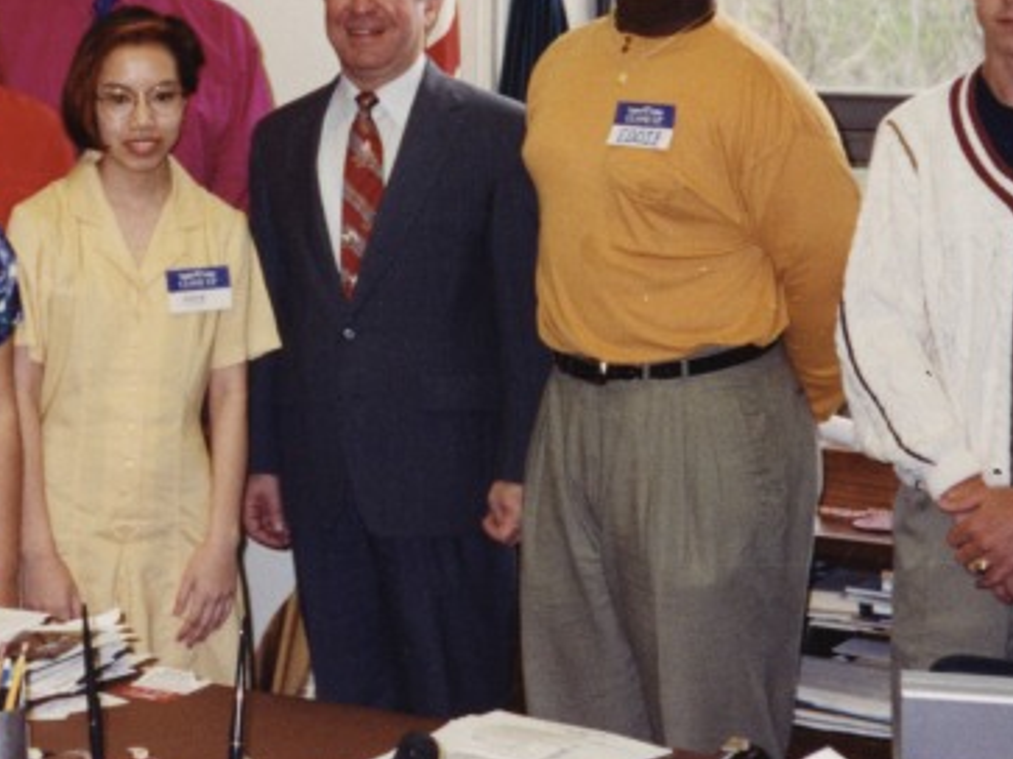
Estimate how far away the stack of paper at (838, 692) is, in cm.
407.4
